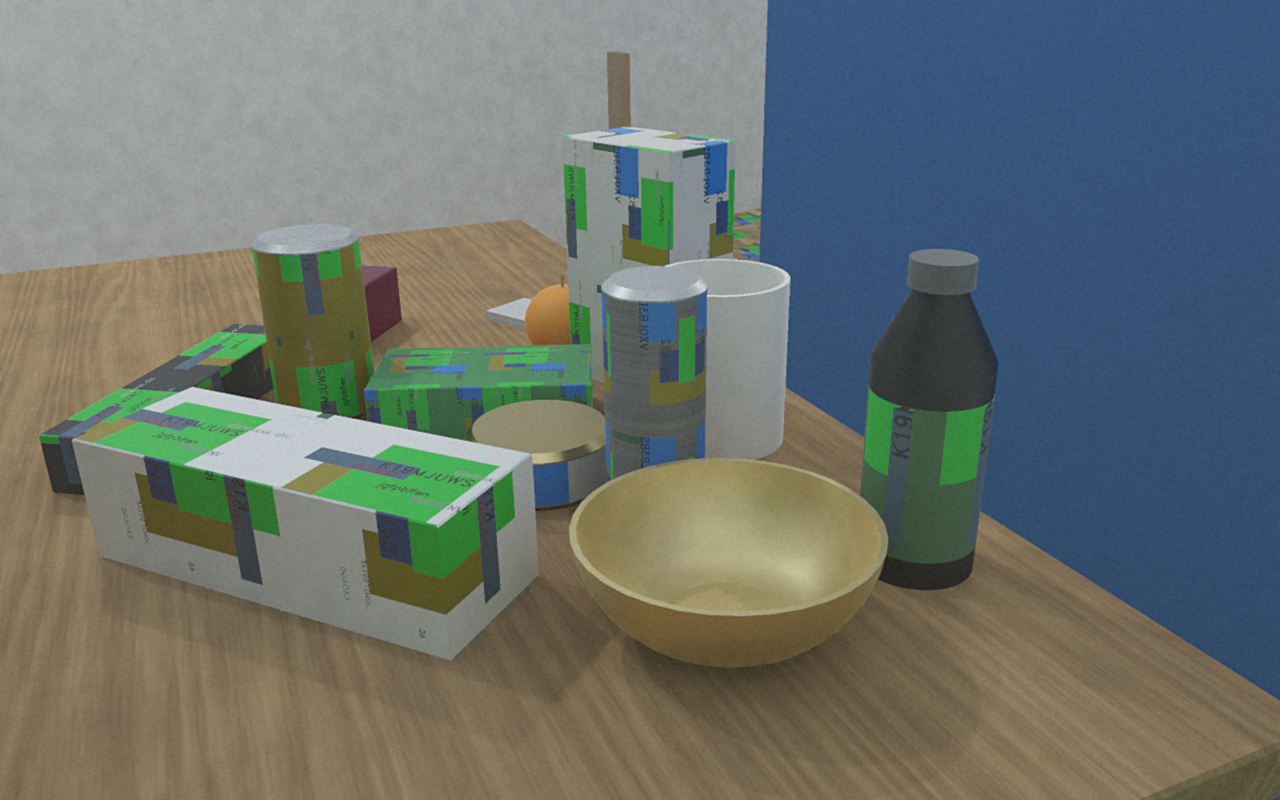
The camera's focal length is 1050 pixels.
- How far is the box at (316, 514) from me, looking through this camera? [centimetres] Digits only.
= 45.7
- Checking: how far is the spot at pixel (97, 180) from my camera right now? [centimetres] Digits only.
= 321.2
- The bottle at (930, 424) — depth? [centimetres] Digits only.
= 46.9
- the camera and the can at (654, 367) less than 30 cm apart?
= No.
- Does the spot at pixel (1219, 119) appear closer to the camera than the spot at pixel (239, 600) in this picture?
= No.
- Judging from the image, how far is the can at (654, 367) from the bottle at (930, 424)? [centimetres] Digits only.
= 13.4
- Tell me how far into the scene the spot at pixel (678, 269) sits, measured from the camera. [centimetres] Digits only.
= 53.8
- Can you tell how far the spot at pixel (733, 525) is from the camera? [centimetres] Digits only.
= 52.0
